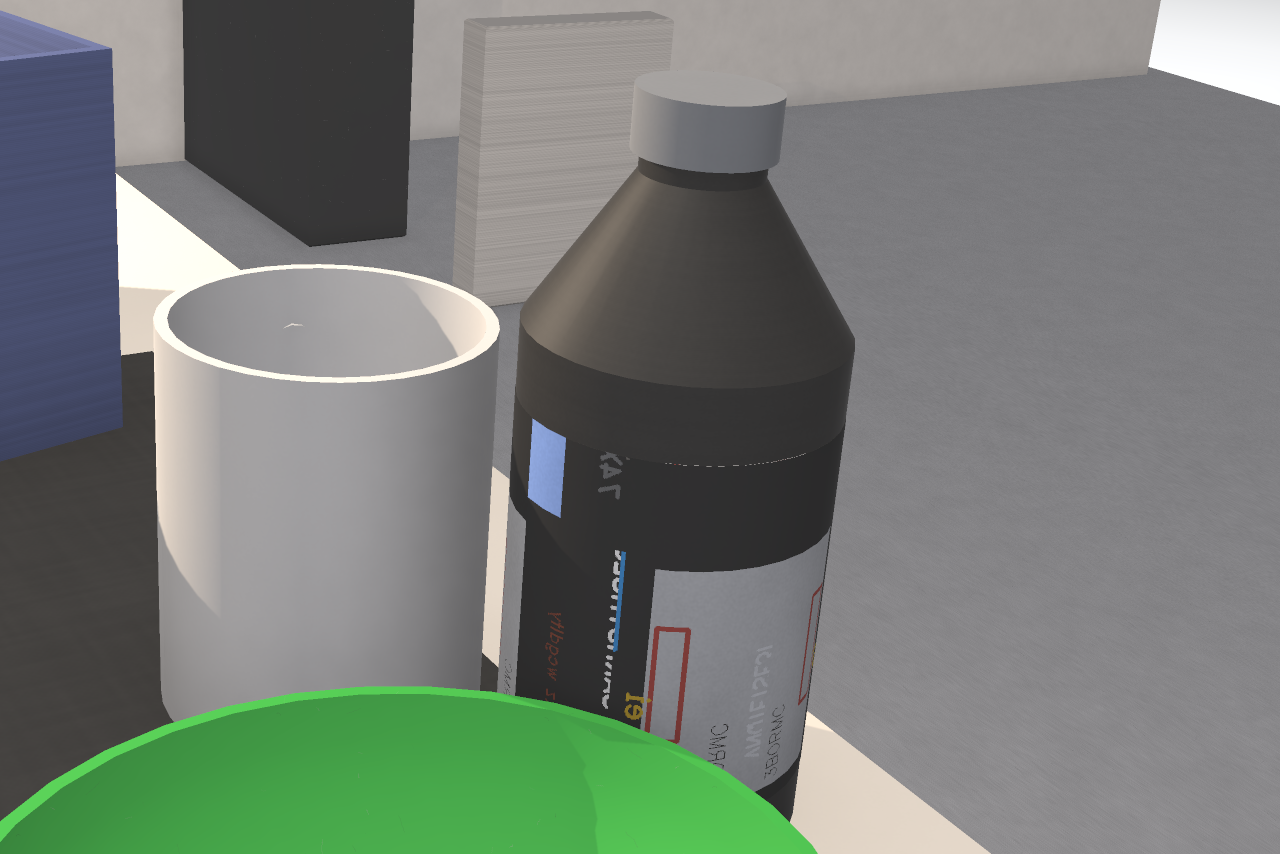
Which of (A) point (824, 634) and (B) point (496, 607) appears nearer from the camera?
(B) point (496, 607)

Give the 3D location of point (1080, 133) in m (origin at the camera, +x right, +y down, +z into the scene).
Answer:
(1.127, -0.751, 4.809)

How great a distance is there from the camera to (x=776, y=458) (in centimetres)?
36.7

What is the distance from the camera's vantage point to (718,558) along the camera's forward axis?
0.371 meters

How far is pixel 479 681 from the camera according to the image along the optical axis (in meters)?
0.462

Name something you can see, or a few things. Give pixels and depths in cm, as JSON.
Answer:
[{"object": "bottle", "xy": [680, 446], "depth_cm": 36.1}]

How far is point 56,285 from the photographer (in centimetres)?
55.8

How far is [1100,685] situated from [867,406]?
84.3cm

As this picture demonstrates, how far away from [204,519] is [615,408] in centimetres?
10.6

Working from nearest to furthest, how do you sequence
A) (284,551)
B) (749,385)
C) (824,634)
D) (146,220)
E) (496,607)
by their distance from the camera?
(749,385) < (284,551) < (496,607) < (146,220) < (824,634)

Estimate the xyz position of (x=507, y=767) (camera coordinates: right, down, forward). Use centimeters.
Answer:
(-2.7, 7.0, 38.5)

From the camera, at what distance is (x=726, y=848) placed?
362 mm

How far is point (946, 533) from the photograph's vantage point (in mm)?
2548

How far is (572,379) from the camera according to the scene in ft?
1.195

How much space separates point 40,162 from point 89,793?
249mm

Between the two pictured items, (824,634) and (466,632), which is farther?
(824,634)

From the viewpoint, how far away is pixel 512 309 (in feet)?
10.610

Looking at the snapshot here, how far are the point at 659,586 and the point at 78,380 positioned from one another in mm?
272
